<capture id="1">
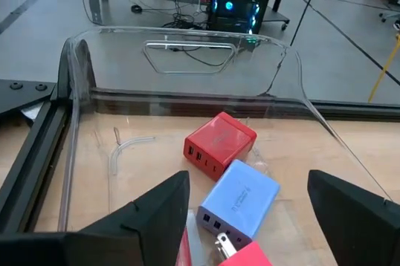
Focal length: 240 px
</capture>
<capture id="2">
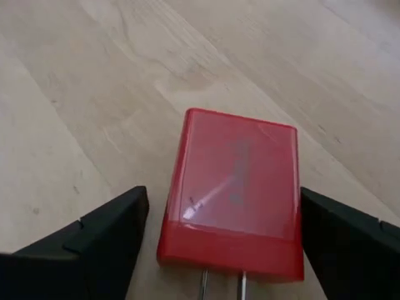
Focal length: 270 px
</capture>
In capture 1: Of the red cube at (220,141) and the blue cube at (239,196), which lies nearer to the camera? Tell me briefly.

That's the blue cube.

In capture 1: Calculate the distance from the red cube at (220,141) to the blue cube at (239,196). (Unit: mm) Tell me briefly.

It's about 59 millimeters.

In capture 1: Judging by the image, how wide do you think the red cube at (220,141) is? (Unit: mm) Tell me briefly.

roughly 48 millimeters

